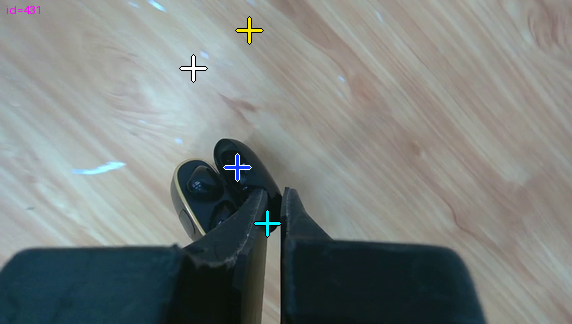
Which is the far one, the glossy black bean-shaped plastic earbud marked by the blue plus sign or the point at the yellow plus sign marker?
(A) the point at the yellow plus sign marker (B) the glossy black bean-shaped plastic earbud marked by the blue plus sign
A
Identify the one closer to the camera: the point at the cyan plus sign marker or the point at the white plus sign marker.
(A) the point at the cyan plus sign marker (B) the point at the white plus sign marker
A
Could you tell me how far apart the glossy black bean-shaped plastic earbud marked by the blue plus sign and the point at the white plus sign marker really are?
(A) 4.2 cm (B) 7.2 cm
B
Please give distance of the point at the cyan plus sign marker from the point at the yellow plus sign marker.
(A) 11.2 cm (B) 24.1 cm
A
